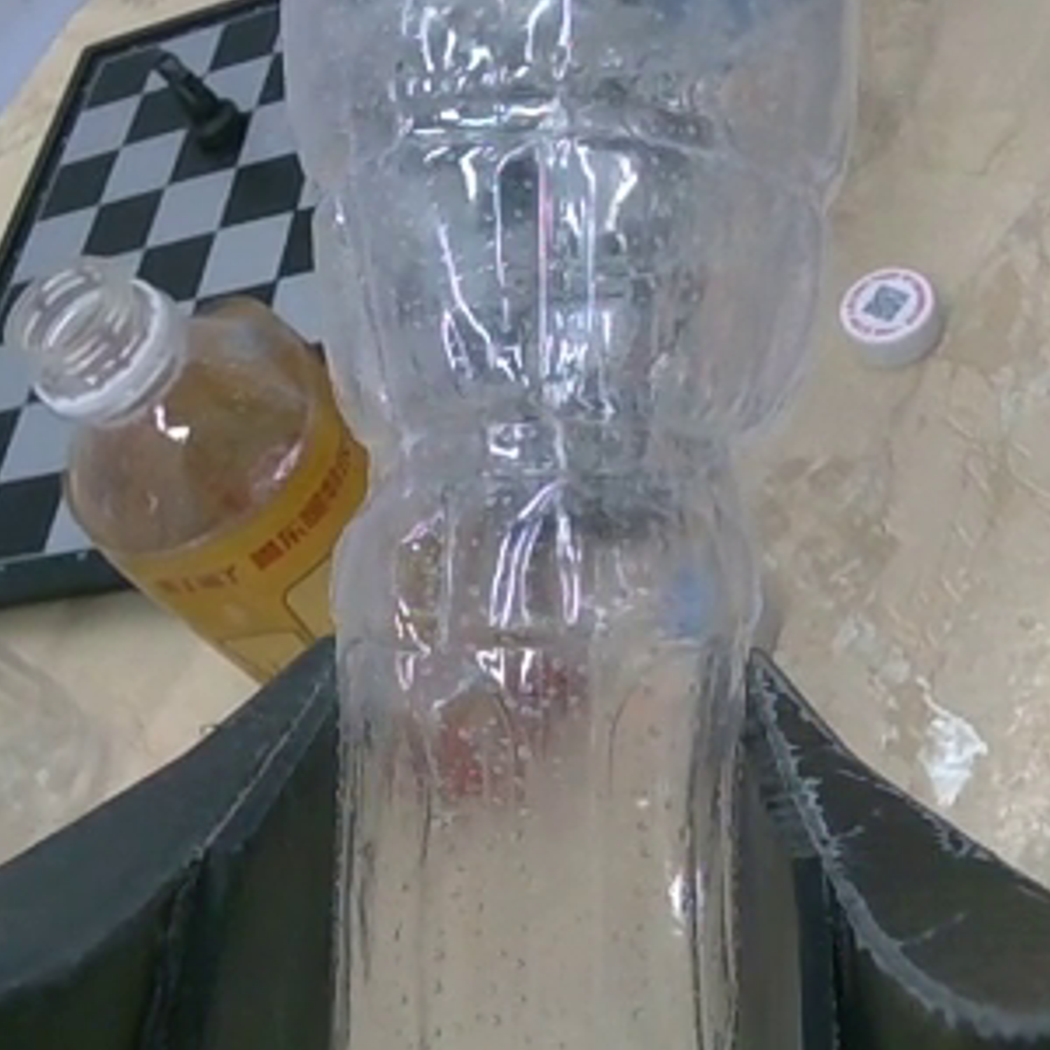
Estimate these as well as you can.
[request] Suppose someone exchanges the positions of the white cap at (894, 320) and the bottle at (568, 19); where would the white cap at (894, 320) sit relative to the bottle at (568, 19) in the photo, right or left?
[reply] left
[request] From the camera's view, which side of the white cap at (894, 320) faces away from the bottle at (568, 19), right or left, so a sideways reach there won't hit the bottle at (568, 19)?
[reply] right
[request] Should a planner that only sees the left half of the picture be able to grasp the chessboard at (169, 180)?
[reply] yes
